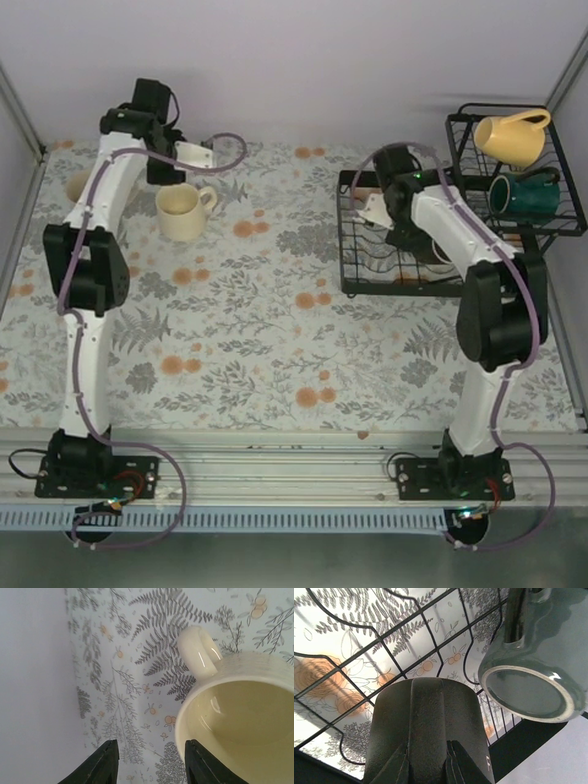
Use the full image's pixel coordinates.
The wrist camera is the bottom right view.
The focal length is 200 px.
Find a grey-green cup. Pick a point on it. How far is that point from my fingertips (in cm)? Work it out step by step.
Where the fingertips would meet: at (430, 752), depth ≈ 9.5 cm
Grey-green cup: at (550, 656), depth ≈ 13.2 cm
Ahead = object depth - fingertip depth = 13.2 - 9.5 = 3.7 cm
Right of the fingertips ≈ 8.0 cm
Down from the fingertips ≈ -5.0 cm
Total distance = √(ahead² + right² + down²) = √(3.7² + 8.0² + (-5.0)²) = 10.1 cm
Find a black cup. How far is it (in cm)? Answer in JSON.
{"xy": [424, 716], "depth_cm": 8.6}
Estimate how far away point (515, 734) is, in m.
0.337
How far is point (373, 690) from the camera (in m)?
0.192
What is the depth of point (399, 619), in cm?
16.6
